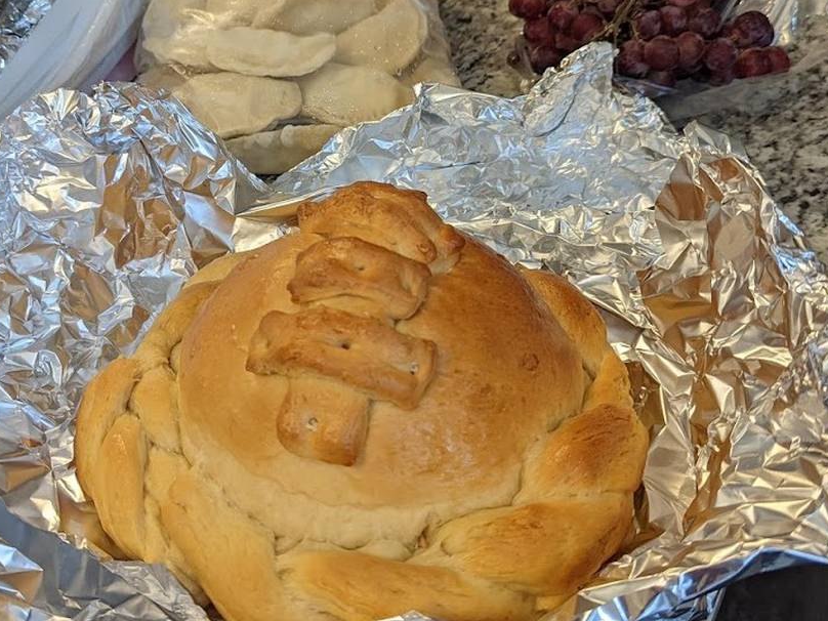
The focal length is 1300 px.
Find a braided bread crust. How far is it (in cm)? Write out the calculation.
Location: (367, 431)
Edges: (80, 437), (642, 427)
Size in pixels = √((642 − 80)² + (437 − 427)²) = 562 px
Actual size ≈ 23.9 cm
Distance = focal length × actual size ÷ size in pixels = 1300 × 23.9 ÷ 562 = 55.3 cm
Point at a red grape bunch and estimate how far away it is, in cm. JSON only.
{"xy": [647, 16], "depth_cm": 79.0}
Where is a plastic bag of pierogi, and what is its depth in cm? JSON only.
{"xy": [288, 1], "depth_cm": 78.4}
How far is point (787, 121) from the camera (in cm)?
82.6
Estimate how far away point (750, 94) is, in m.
0.812
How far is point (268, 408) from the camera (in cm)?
55.0
